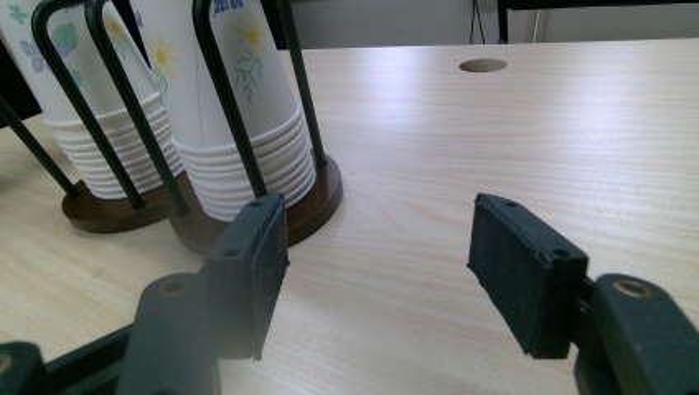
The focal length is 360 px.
(1) distance camera the spot at pixel (442,278)
Solution: 16.3 centimetres.
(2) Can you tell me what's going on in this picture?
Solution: An open black gripper is over a light wood-grain table, with stacks of floral-patterned white cups standing in dark holders on the left.
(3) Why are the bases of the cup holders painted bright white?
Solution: They aren't white; they're dark brown.
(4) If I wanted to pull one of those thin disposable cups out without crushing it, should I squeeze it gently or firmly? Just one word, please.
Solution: Gently
(5) What's the as-the-crow-flies distance from the stacked cups located at (262,109) to the spot at pixel (445,354)?
Solution: 13.4 centimetres.
(6) Am I right that the spot at pixel (683,23) is closer to the camera than the stacked cups located at (262,109), or not? Answer yes or no.
Solution: No.
